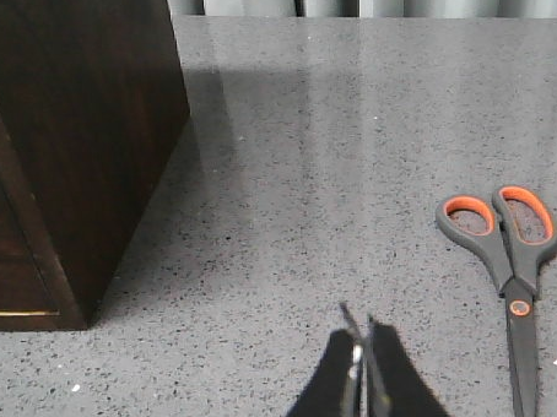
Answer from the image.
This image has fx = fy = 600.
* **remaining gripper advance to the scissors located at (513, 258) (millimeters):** 237
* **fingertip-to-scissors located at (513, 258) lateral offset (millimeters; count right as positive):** +97
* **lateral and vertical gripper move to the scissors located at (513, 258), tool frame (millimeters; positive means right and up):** +97, -89
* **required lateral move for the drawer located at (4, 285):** left
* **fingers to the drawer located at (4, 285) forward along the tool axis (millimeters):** 188
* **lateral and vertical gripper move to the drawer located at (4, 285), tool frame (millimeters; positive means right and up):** -186, -79
